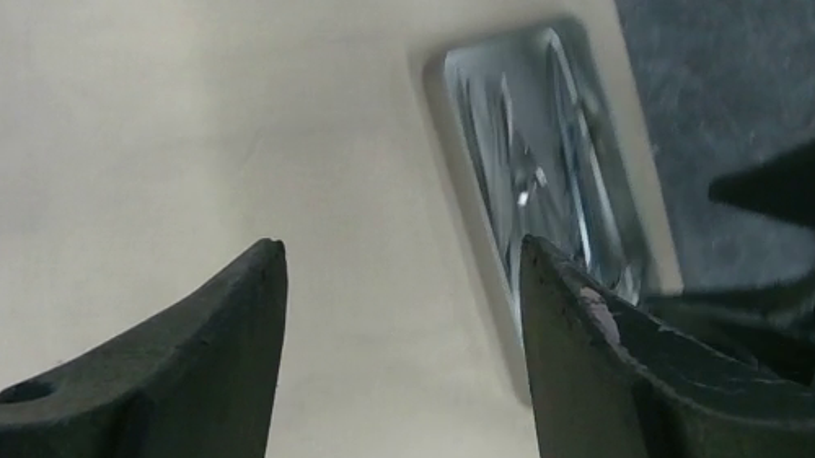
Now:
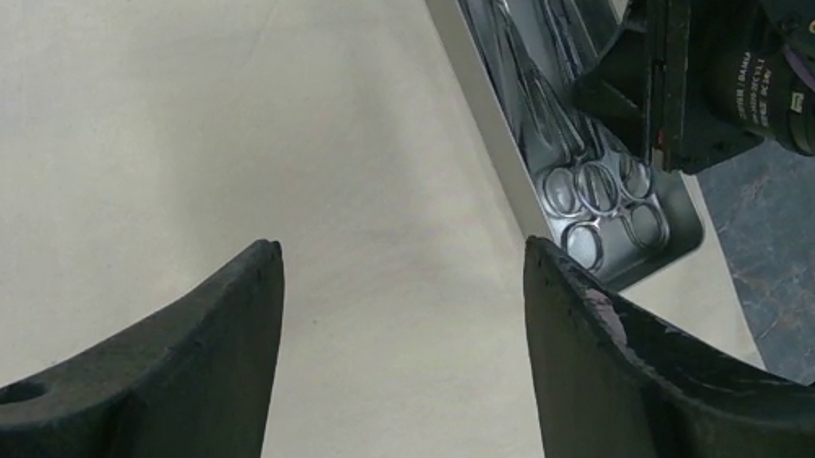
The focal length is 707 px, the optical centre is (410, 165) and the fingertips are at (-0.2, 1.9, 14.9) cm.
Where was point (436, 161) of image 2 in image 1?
[424, 267]
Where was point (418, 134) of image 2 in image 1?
[408, 240]
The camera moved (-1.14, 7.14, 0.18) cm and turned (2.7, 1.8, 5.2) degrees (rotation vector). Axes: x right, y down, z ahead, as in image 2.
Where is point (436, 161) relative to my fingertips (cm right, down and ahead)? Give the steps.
Same point in image 1: (424, 267)
Lens distortion: small
Corrected for the turn = (424, 267) rotated by (-2.7, -1.8, -5.2) degrees = (413, 300)
Shift in y = 300 - 161 = 139 px
Pixels from centre = 300 - 165 = 135 px
Depth = (focal length * move down - pixels from centre * move ahead) / shift = (707 * 7.14 - 135 * 0.18) / 139 = (5047.98 - 24.3) / 139 = 5023.68 / 139 = 36.1 cm
Right of the camera = (x - centre x) * depth / focal length = (436 - 410) * 36.1 / 707 = 1.3 cm
Down from the camera = (y - centre y) * depth / focal length = (161 - 165) * 36.1 / 707 = -0.2 cm
From the fingertips = (right, down, depth) - fingertips = (1.3, -0.2, 36.1) - (-0.2, 1.9, 14.9) = (1.5, -2.1, 21.2) cm
Would closing now pinch that exact spot? no
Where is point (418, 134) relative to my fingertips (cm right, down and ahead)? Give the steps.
Same point in image 1: (408, 240)
Lens distortion: small
Corrected for the turn = (408, 240) rotated by (-2.7, -1.8, -5.2) degrees = (394, 275)
Shift in y = 275 - 134 = 141 px
Pixels from centre = 275 - 165 = 110 px
Depth = (focal length * move down - pixels from centre * move ahead) / shift = (707 * 7.14 - 110 * 0.18) / 141 = (5047.98 - 19.8) / 141 = 5028.18 / 141 = 35.7 cm
Right of the camera = (x - centre x) * depth / focal length = (418 - 410) * 35.7 / 707 = 0.4 cm
Down from the camera = (y - centre y) * depth / focal length = (134 - 165) * 35.7 / 707 = -1.6 cm
From the fingertips = (right, down, depth) - fingertips = (0.4, -1.6, 35.7) - (-0.2, 1.9, 14.9) = (0.6, -3.5, 20.8) cm
Would closing now pinch that exact spot? no
